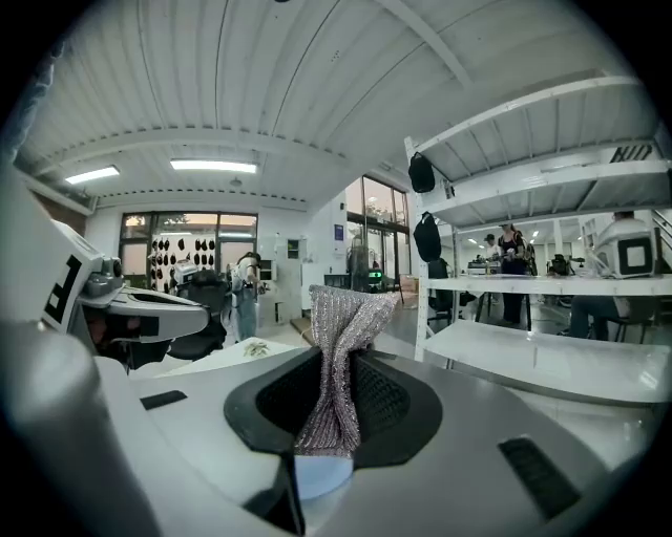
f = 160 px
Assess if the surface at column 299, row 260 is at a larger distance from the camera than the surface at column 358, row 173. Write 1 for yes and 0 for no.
1
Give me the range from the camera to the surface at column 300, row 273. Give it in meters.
about 3.29 m
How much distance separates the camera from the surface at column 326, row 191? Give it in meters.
about 2.96 m
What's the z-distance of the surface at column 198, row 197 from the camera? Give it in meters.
about 2.57 m
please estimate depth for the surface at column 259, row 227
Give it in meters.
about 3.16 m
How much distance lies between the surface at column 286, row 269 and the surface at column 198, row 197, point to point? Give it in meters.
about 2.50 m
